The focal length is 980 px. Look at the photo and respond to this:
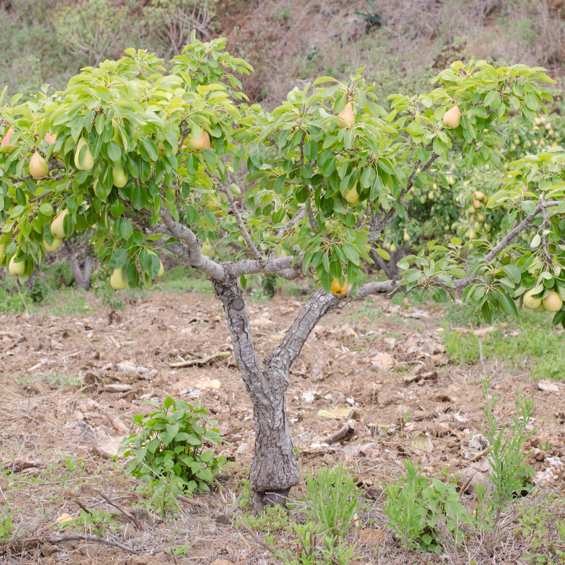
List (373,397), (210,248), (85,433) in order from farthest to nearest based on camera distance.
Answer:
1. (373,397)
2. (85,433)
3. (210,248)

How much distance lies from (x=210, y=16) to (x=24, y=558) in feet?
83.3

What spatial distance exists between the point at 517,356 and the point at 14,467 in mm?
5141

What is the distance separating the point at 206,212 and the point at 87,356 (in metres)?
6.16

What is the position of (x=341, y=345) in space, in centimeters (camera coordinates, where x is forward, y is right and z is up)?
(1073, 65, -69)

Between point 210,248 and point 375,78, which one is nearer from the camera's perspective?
point 210,248

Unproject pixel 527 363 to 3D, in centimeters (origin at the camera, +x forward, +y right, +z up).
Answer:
(898, 224, -74)

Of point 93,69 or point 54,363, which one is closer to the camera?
point 93,69

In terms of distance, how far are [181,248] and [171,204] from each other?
46 cm

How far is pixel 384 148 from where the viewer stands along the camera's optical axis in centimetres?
361

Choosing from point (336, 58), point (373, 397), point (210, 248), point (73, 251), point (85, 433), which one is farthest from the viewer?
point (336, 58)

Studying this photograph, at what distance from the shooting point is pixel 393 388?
8445mm

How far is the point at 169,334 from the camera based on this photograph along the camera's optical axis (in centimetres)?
1177

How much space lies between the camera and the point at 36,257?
147 inches

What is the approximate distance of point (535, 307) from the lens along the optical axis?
346cm

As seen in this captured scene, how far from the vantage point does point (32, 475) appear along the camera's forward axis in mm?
5559

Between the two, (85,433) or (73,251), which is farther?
(73,251)

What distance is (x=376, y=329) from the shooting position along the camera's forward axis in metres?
11.8

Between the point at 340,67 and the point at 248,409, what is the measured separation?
17739mm

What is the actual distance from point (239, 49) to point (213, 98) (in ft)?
74.1

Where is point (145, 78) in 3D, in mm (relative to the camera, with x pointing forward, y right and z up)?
(4266, -598, 890)

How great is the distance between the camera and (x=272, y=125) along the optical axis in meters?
3.43

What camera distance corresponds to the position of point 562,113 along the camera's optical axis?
53.4ft
